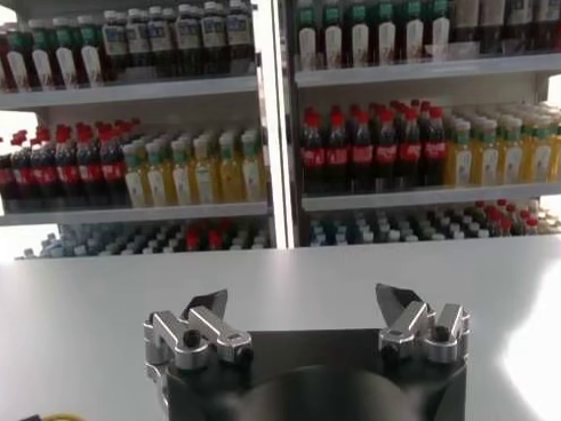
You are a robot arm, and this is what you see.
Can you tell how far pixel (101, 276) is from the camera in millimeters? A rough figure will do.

around 565 millimeters

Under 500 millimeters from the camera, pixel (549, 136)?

no

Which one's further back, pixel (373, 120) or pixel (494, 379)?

pixel (373, 120)

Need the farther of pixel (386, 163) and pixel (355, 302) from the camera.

pixel (386, 163)

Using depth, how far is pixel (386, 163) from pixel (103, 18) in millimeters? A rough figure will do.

around 921 millimeters

